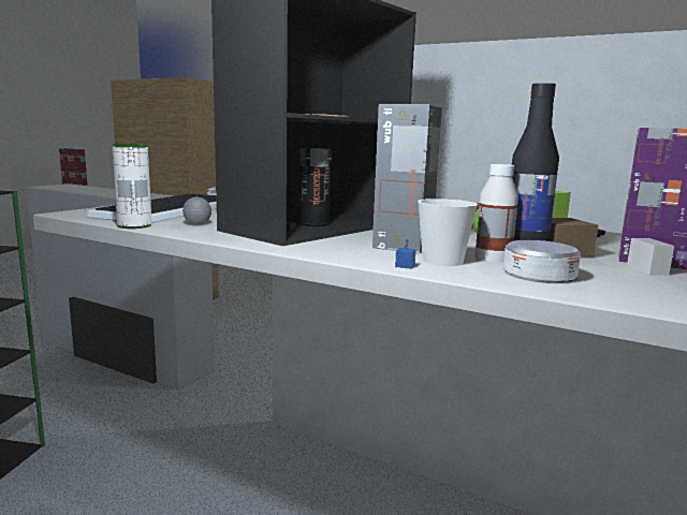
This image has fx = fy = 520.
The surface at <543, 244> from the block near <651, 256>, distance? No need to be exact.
14 cm
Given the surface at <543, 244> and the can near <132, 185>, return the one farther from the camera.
The can near <132, 185>
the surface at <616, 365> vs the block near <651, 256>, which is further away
The surface at <616, 365>
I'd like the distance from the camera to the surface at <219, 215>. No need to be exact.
83 cm
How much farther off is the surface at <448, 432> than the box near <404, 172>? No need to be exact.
74 cm
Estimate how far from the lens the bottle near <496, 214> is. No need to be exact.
68 cm
